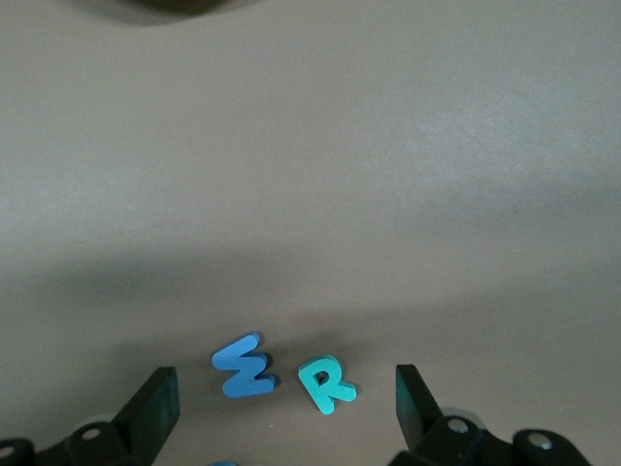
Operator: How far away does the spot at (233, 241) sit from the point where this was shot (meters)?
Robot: 0.237 m
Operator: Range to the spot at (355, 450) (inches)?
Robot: 9.6 in
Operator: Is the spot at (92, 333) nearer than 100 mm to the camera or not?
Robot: no
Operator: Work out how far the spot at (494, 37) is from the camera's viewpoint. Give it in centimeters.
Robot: 22.6 cm
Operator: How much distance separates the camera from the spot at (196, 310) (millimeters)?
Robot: 241 mm
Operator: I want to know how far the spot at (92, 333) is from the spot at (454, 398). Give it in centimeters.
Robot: 23.9 cm
